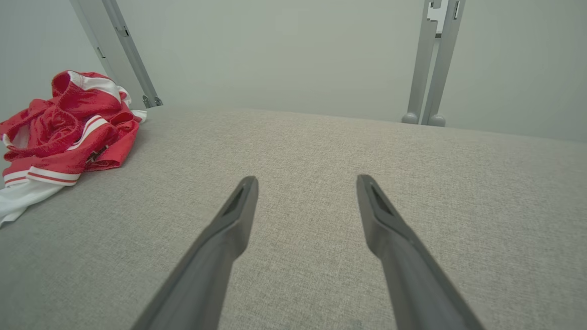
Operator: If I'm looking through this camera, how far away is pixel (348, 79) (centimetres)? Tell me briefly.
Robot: 69.1 cm.
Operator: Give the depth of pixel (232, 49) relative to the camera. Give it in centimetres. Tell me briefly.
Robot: Maybe 77.9 cm.
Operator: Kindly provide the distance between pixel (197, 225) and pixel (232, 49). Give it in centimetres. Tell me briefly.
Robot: 68.1 cm or so.
